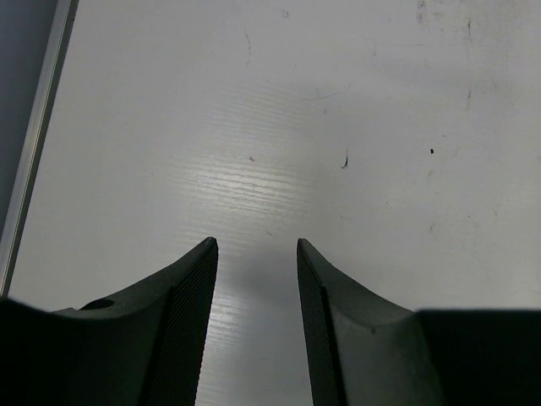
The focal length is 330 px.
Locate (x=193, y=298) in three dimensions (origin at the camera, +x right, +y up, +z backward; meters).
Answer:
(-0.023, -0.029, -0.101)

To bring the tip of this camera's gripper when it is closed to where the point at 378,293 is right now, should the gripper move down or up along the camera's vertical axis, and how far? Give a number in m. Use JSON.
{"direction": "down", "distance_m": 0.046}

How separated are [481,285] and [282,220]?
0.502ft

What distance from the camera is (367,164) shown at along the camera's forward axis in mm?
244

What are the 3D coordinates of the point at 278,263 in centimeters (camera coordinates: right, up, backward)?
(0.7, -4.2, -23.7)

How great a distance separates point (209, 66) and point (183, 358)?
0.701ft

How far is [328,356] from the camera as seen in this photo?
2.93 inches

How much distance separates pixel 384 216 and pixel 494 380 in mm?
220

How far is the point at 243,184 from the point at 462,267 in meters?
0.171

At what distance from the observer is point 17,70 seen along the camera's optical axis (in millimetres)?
244

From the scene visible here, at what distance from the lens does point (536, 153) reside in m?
0.247

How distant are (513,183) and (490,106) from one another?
0.199 feet

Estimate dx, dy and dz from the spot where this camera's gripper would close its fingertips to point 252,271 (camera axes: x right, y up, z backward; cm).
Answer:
(-0.6, -3.0, -8.7)

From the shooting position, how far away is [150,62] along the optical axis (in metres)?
0.246

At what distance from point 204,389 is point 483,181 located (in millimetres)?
253

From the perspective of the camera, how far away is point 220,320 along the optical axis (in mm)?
234

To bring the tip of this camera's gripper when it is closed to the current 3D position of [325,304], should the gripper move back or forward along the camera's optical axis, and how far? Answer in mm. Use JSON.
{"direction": "back", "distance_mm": 68}

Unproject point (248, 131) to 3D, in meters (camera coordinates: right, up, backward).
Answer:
(-0.016, 0.054, -0.243)

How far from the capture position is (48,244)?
23.5cm

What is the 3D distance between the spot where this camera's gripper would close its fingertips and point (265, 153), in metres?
0.108

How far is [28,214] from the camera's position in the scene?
0.775ft

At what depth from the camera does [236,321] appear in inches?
9.20
